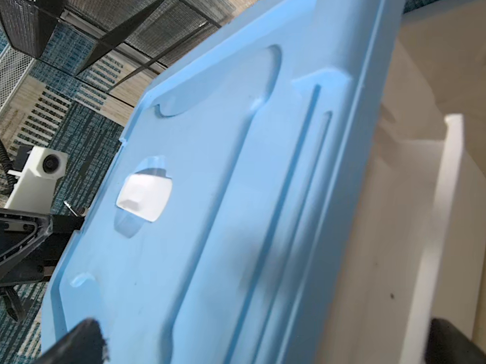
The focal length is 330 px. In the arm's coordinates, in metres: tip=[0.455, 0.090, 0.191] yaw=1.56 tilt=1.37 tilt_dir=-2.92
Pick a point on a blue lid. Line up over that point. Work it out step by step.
Blue lid: pixel (206, 287)
Going straight down, the gripper lands at: (260, 343)
Error right in the picture ~ -0.020 m
Error up in the picture ~ 0.020 m
Picture right, in the arm's axes = (cos(yaw), sin(yaw)) = (cos(1.56), sin(1.56)) = (0.011, 1.000)
Picture up, in the arm's axes = (-sin(yaw), cos(yaw)) = (-1.000, 0.011)
Move = error right * picture right + error up * picture up = -0.020 * (0.011, 1.000) + 0.020 * (-1.000, 0.011) = (-0.020, -0.020) m
Target = tip + move = (0.455, 0.090) + (-0.020, -0.020) = (0.435, 0.070) m
Distance to move = sqrt((-0.020)**2 + (-0.020)**2) = 0.028 m
Lined up before moving (within 0.02 m)? 0.028 >= 0.02, so no
